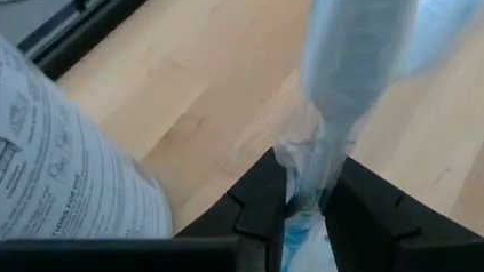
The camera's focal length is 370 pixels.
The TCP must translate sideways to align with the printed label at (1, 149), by 79 mm to the left.
